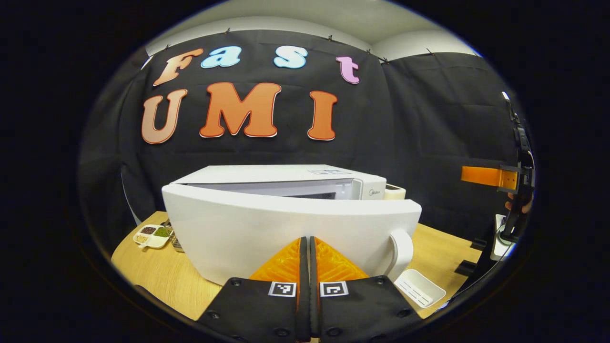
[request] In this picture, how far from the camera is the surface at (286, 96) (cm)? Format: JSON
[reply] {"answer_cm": 66.3}
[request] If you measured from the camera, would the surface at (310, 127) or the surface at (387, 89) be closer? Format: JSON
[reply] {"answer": "surface at (310, 127)"}
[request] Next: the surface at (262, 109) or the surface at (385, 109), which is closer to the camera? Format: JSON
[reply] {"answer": "surface at (262, 109)"}
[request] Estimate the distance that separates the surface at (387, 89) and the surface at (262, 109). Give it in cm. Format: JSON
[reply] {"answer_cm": 96.7}
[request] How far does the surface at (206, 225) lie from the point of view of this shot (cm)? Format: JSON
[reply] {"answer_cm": 13.0}
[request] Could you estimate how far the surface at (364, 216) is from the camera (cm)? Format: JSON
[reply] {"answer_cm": 13.3}
